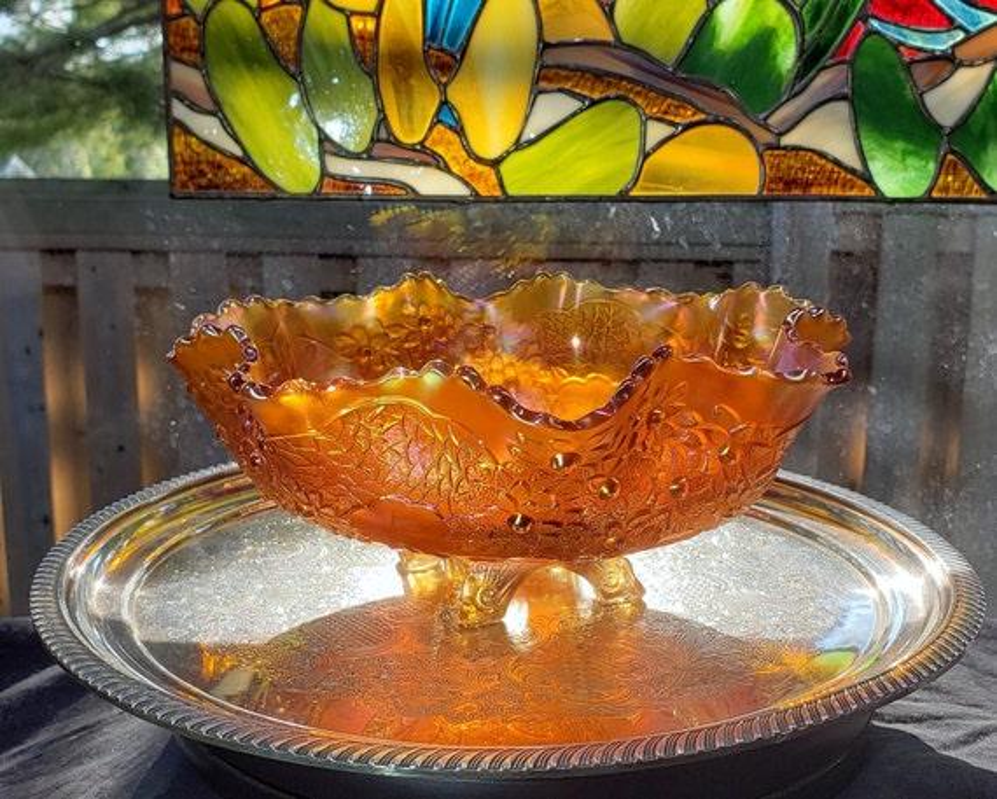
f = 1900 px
depth to the silver serving tray: 65.9 cm
the green glass piece @ column 892, row 121 range from camera: 96.5 cm
farther from viewpoint the amber glass piece @ column 618, row 90 vs the orange carnival glass bowl @ column 516, row 416: The amber glass piece
sensor-to-point column 548, row 632 distance: 69.7 cm
dist the amber glass piece @ column 618, row 90 to the green glass piece @ column 892, row 121: 14.0 cm
point column 873, row 478 observed depth: 101.7 cm
